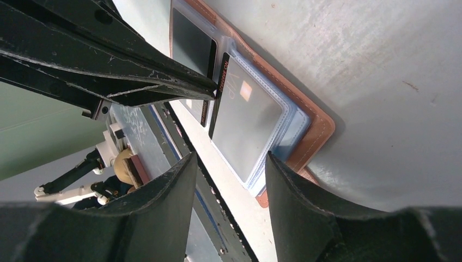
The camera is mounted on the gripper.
Which horizontal direction in the frame leads the short dark scratch at (414,87) to the card holder at (320,132)?
Answer:
left
Up or down in the image: which way must the short dark scratch at (414,87) move to reach the card holder at (320,132)?
Answer:
down
